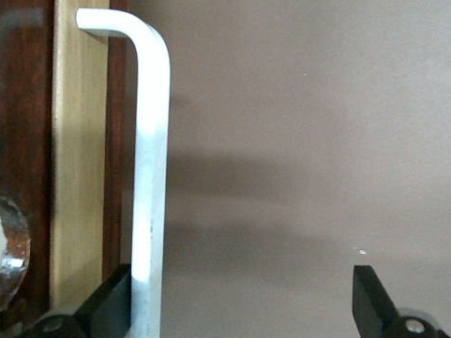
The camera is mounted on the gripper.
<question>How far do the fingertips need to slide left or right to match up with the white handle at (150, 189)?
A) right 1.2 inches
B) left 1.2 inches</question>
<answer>B</answer>
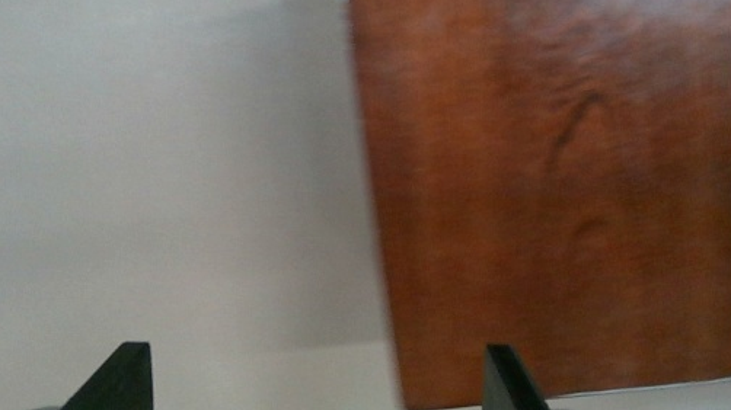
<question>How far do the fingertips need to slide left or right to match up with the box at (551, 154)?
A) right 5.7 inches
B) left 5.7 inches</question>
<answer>A</answer>
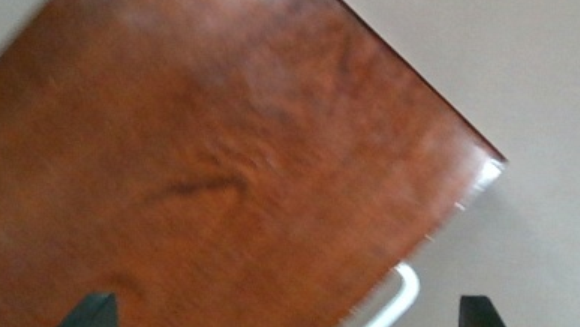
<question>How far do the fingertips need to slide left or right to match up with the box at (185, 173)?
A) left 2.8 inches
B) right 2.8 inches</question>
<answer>A</answer>
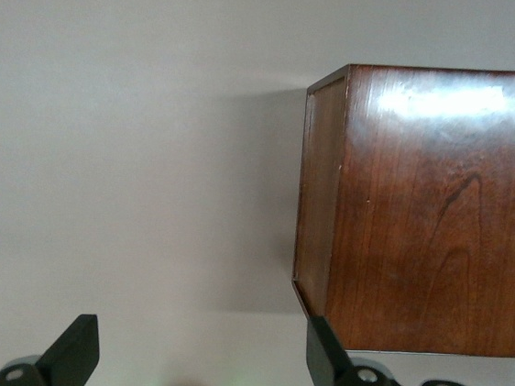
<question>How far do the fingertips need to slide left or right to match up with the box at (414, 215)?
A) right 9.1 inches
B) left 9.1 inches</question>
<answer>A</answer>
